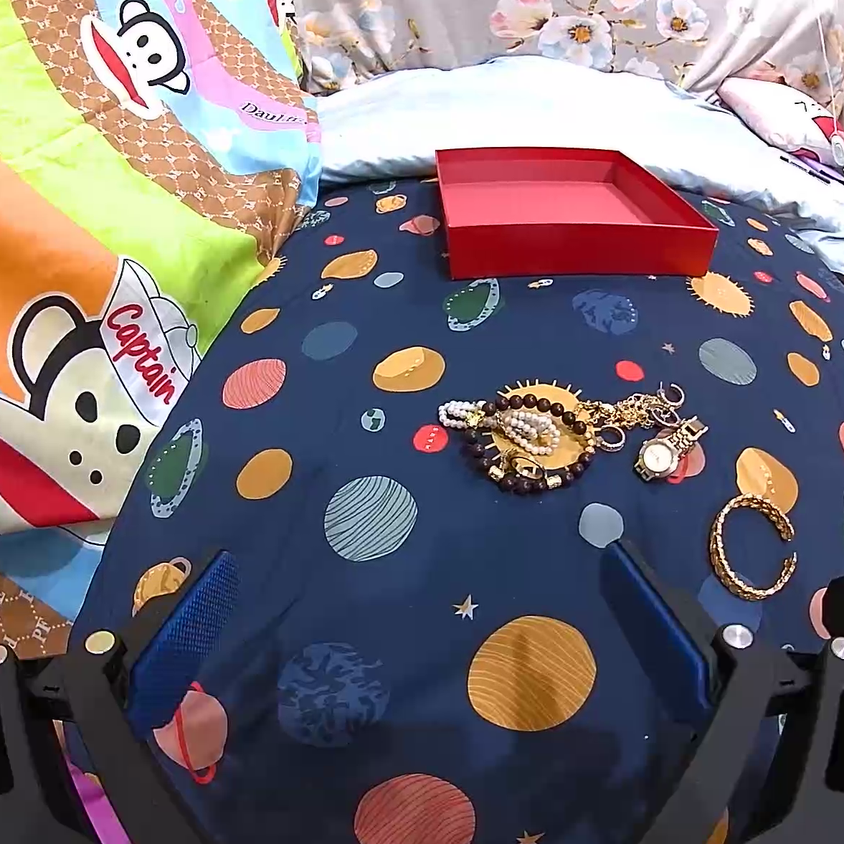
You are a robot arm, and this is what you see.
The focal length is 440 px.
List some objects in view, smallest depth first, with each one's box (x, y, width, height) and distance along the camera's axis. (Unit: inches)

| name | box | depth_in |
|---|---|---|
| gold bracelet | [708, 494, 89, 107] | 6.3 |
| gold wristwatch | [635, 417, 73, 65] | 8.3 |
| brown bead bracelet | [463, 394, 132, 101] | 8.8 |
| white pearl bracelet | [438, 401, 122, 55] | 9.1 |
| red box | [437, 147, 281, 132] | 16.8 |

